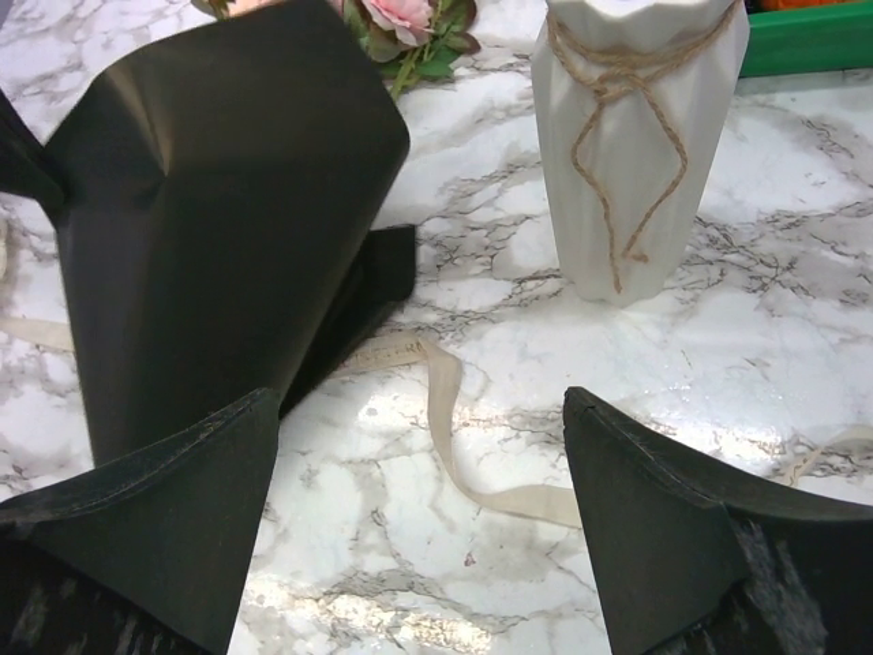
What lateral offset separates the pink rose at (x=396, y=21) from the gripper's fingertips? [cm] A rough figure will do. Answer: Left by 3 cm.
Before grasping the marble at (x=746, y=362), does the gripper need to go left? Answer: Nope.
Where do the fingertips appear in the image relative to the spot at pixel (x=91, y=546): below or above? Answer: Above.
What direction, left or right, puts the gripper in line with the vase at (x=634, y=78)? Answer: Right.
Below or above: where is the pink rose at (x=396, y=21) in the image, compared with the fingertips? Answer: Above.
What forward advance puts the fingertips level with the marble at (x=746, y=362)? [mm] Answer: Approximately 118 mm.
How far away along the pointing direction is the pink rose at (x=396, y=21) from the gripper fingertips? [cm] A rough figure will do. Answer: Approximately 38 cm.
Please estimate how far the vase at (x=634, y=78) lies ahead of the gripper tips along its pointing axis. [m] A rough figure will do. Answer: Approximately 0.09 m.
